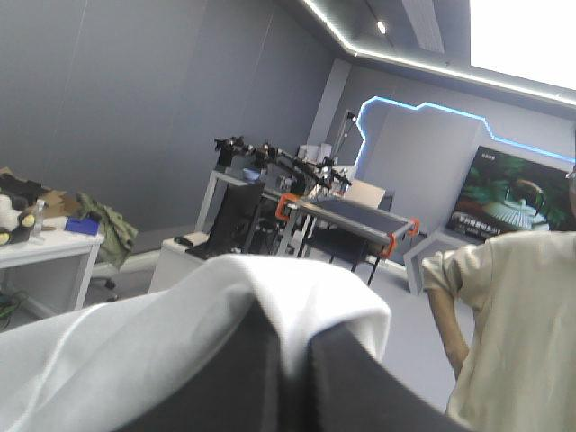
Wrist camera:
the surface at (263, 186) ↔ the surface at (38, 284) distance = 1.36 meters
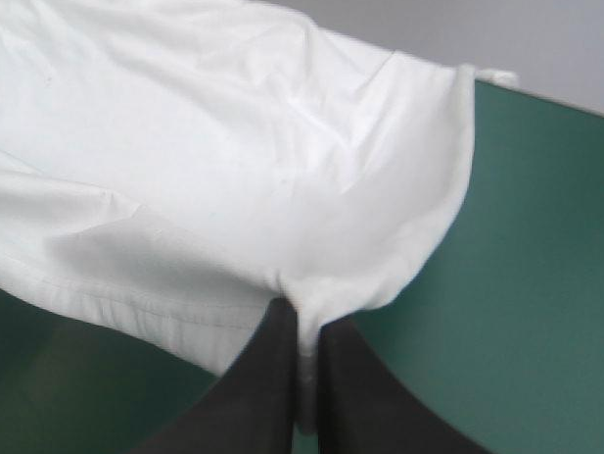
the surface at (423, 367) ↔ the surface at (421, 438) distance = 0.27 meters
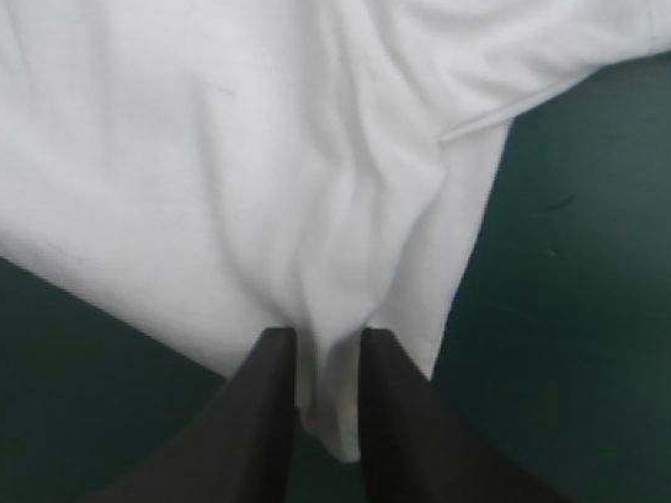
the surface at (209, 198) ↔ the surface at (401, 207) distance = 0.05 meters
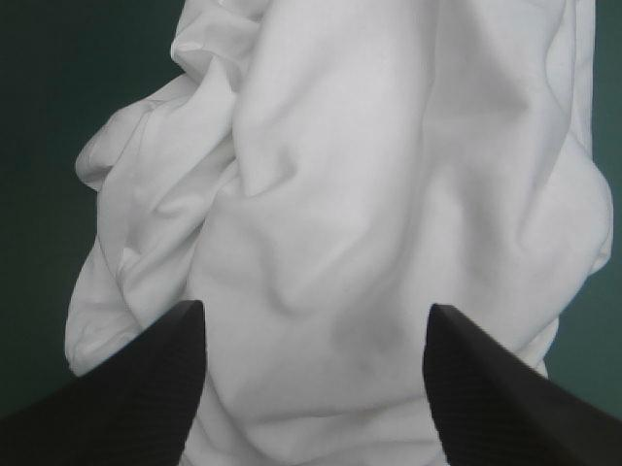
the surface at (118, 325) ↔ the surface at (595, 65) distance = 0.28 meters
